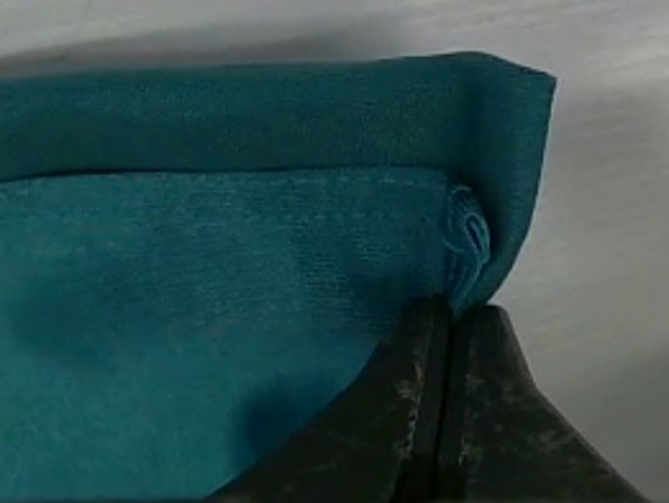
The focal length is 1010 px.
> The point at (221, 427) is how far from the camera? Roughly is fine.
about 0.19 m
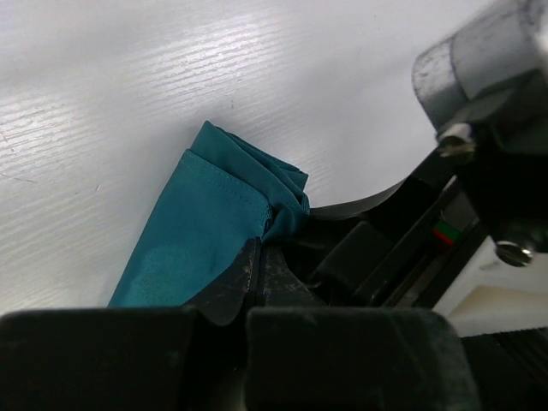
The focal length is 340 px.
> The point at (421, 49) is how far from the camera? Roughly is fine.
about 0.24 m
